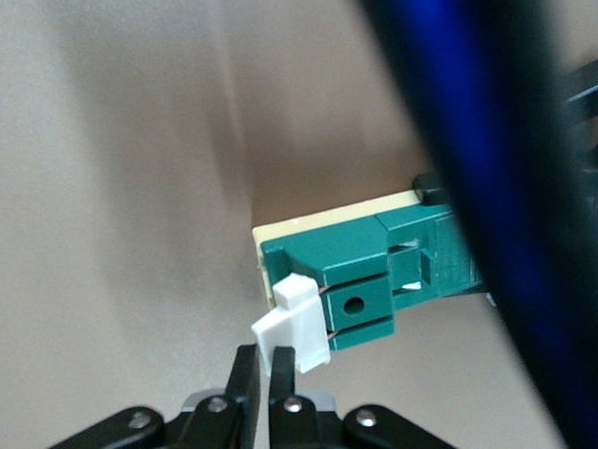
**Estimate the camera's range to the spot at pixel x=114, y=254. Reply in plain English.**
7.6 inches from the camera.

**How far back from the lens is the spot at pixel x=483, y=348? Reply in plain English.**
The depth is 10.5 inches.

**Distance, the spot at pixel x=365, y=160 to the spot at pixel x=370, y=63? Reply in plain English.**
They're about 1.7 inches apart.

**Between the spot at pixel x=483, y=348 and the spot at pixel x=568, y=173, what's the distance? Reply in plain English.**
Roughly 5.0 inches.

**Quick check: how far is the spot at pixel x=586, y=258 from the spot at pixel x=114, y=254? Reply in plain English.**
Roughly 8.0 inches.

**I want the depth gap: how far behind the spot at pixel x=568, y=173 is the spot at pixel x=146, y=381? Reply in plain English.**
Something like 1.6 inches.

